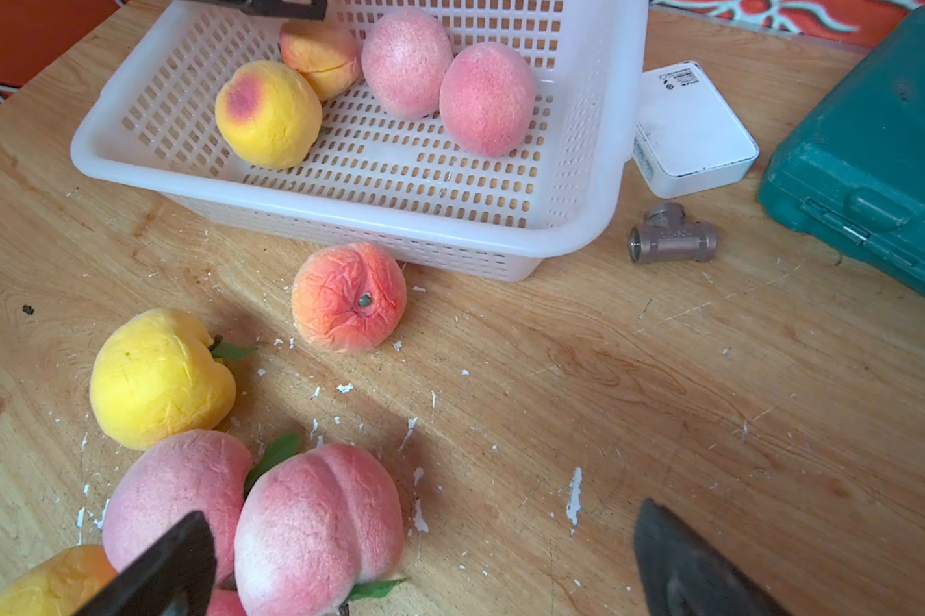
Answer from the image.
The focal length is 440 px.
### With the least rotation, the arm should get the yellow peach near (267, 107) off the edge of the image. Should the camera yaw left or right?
right

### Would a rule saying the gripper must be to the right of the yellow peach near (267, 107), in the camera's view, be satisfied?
yes

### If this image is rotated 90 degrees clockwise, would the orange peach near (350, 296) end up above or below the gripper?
above

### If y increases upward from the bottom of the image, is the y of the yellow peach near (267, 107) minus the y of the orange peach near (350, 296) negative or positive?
positive

